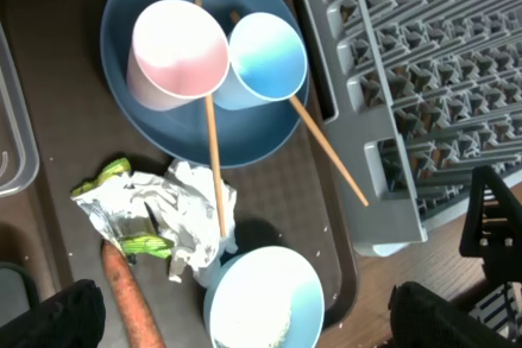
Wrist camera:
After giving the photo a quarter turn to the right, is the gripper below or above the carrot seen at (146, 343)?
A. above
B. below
B
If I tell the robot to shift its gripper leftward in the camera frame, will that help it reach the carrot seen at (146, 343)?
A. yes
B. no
A
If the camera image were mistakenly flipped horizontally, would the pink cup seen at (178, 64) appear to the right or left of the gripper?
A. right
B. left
A
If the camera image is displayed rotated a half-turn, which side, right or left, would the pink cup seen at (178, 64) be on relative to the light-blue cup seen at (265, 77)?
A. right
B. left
A
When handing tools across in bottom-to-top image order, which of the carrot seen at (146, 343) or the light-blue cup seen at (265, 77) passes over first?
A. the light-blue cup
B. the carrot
B
